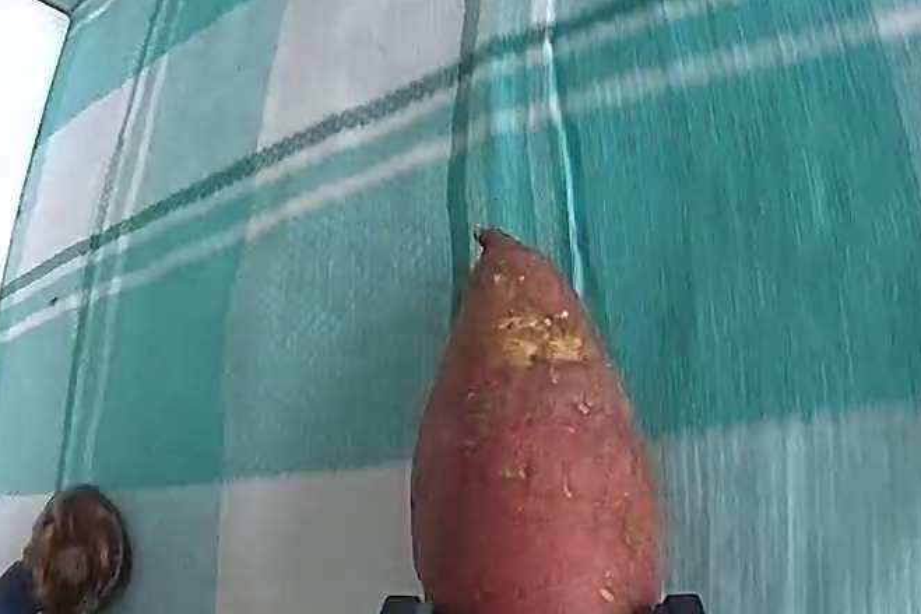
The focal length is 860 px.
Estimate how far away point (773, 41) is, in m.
0.157
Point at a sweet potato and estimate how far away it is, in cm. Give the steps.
Position in the image: (535, 504)
Edge pixels: (411, 522), (649, 459)
Apparent size = √((649 - 411)² + (522 - 459)²) = 246 px
True size ≈ 3.5 cm
Depth = focal length · true size / apparent size = 860 · 3.5 / 246 = 12.2 cm
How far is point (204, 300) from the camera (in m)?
0.241
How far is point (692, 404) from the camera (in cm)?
15.1
